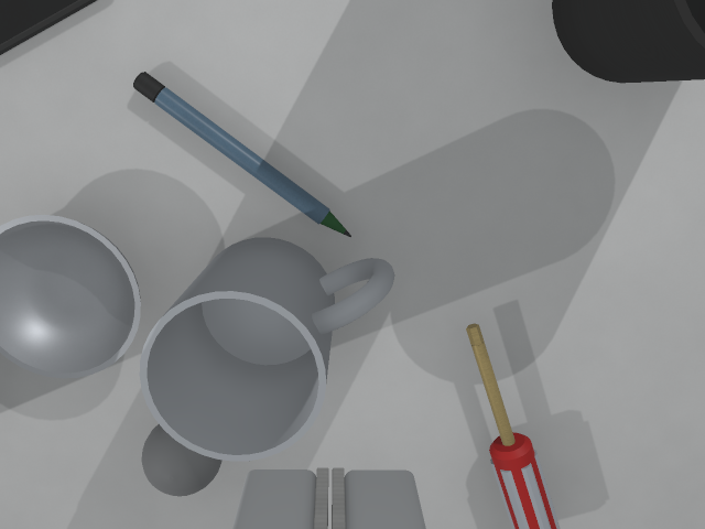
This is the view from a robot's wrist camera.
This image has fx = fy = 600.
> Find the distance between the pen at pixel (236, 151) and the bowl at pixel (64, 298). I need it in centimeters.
Looks like 13 centimeters.
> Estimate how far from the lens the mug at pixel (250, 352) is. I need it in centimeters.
Depth: 33 centimeters.
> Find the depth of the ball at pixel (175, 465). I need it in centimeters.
That's 31 centimeters.
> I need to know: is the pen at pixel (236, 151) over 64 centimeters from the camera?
no
